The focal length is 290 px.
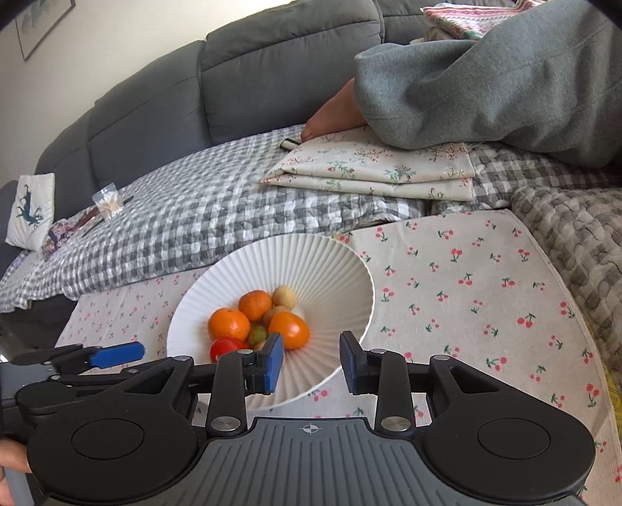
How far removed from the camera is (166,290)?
0.414 m

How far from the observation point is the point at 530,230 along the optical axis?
265mm

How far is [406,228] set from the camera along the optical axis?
0.329 metres

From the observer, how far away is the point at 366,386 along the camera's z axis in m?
0.094

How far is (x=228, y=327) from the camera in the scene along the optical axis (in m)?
0.266

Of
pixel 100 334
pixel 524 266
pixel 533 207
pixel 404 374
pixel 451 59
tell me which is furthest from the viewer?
pixel 100 334

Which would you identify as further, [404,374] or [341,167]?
[341,167]

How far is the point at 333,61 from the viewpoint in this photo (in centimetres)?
64.3

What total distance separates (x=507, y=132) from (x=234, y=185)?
0.453 meters

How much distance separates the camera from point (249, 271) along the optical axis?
1.135ft

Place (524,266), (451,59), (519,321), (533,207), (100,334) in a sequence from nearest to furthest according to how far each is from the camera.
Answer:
(519,321) → (524,266) → (533,207) → (451,59) → (100,334)

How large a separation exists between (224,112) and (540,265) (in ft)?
2.905

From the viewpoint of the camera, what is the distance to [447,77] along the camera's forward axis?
0.300 metres

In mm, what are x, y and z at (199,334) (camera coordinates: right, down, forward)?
(-122, 71, 293)

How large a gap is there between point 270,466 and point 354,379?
0.056m

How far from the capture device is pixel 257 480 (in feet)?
0.134

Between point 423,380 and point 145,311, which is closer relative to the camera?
point 423,380

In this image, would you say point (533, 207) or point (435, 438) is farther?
point (533, 207)

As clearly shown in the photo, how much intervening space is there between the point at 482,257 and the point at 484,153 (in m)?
0.195

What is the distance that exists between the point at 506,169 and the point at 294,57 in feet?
2.141

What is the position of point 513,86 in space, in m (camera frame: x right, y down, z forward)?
(0.267, -0.241, 0.257)

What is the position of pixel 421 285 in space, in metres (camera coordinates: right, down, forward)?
(0.113, 0.016, 0.285)

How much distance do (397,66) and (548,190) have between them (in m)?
0.283
